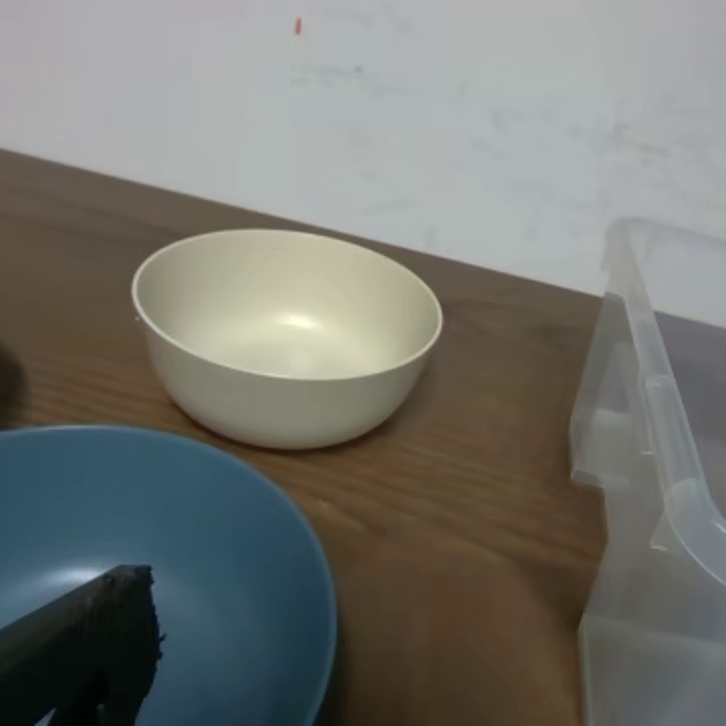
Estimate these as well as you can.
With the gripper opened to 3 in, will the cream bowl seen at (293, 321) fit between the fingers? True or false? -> False
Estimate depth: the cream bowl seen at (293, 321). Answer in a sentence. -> Along the camera's viewing axis, the cream bowl seen at (293, 321) is 0.439 m out.
